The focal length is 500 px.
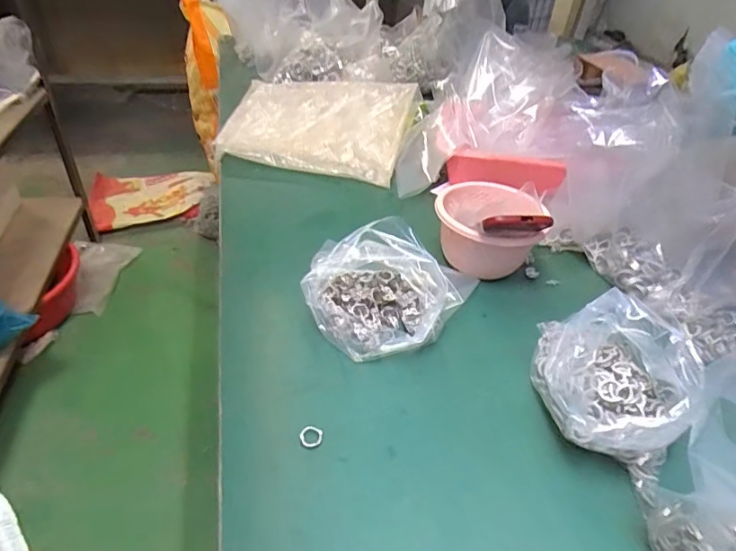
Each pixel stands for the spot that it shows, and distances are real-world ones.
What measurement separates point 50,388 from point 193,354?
0.39 meters

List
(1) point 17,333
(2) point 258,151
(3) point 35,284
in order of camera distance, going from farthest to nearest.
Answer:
(3) point 35,284
(1) point 17,333
(2) point 258,151

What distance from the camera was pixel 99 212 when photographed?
1.91 meters

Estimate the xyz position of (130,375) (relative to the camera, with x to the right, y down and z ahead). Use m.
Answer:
(-0.700, 0.295, 1.450)

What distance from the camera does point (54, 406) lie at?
1328mm

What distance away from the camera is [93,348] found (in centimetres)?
146.3

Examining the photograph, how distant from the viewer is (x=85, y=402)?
136.2 cm

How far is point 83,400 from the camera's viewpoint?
4.460 feet

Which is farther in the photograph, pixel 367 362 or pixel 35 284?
pixel 35 284

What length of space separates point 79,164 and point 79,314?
0.87 m

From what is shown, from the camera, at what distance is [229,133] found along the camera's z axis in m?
0.90

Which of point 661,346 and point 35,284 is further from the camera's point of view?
point 35,284

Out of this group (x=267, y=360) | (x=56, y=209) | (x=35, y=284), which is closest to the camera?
(x=267, y=360)

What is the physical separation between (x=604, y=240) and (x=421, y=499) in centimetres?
48.2

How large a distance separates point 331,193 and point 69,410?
1035 millimetres

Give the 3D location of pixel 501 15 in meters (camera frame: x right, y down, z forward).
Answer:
(0.287, -0.564, 1.106)

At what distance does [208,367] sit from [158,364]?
0.15 m

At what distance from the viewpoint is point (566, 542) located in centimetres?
42.9

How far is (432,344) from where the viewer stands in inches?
22.94

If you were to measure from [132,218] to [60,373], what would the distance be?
75.9cm

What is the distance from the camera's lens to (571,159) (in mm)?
760

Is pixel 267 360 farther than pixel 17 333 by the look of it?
No

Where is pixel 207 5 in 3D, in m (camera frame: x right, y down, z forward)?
(-0.465, -0.779, 1.430)
